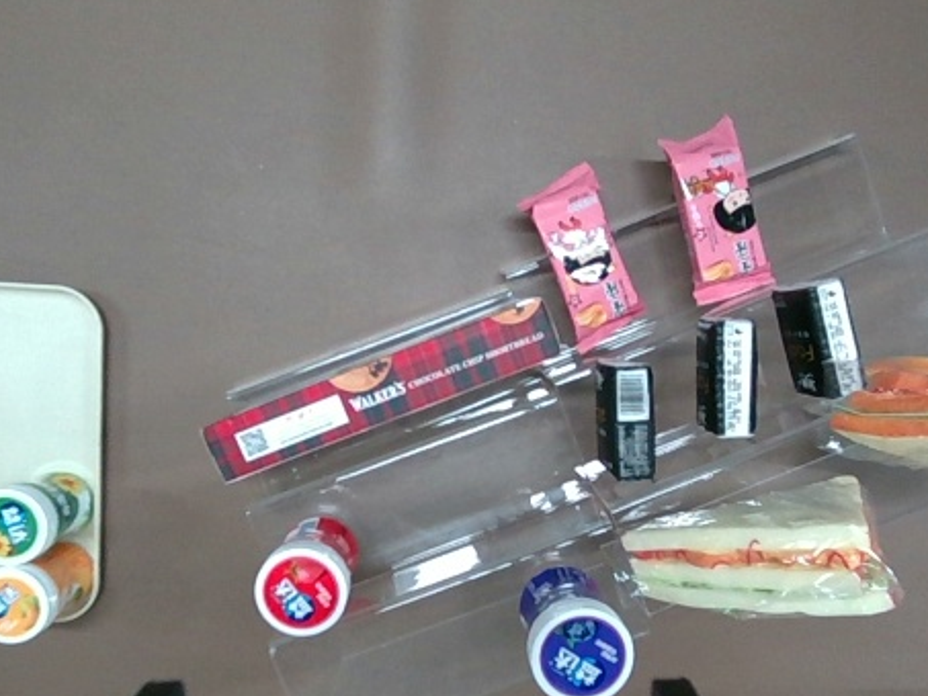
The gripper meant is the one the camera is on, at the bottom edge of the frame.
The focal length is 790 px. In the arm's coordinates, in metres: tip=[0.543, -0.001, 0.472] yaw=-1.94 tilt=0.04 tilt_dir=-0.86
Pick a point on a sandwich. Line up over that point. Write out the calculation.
Sandwich: at (791, 549)
Where the gripper would land: (455, 429)
Offset right in the image ≈ 0.178 m
Offset up in the image ≈ -0.044 m
Image right, in the arm's axes = (cos(yaw), sin(yaw)) = (cos(-1.94), sin(-1.94)) = (-0.361, -0.933)
Image up, in the arm's axes = (-sin(yaw), cos(yaw)) = (0.933, -0.361)
Move = offset right × image right + offset up × image up = 0.178 × (-0.361, -0.933) + (-0.044) × (0.933, -0.361) = (-0.105, -0.150) m
Goal = tip + move = (0.543, -0.001) + (-0.105, -0.150) = (0.438, -0.151) m
Distance to move = √((-0.105)² + (-0.150)²) = 0.183 m
Lined up before the move (within 0.02 m)? 0.183 ≥ 0.02, so no
